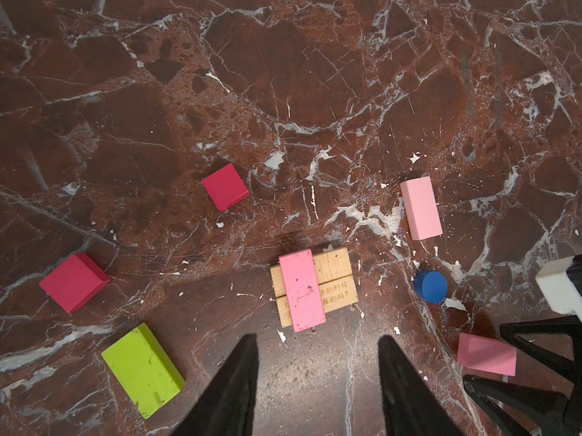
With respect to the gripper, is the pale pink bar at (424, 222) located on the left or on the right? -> Right
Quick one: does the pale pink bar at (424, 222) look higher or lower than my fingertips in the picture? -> Higher
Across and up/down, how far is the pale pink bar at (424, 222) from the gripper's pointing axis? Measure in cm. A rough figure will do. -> Right by 11cm / down by 5cm
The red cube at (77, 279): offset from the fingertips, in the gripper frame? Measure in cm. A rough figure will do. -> Left by 19cm / down by 5cm / forward by 10cm
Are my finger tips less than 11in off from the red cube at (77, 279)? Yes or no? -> Yes
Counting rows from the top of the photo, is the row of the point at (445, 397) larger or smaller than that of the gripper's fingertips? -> Larger
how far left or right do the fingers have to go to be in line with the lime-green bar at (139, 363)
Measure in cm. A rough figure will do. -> Left by 14cm
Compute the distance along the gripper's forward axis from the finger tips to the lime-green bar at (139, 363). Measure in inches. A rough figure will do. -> 3in
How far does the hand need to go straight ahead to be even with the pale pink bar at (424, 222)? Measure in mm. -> 174mm
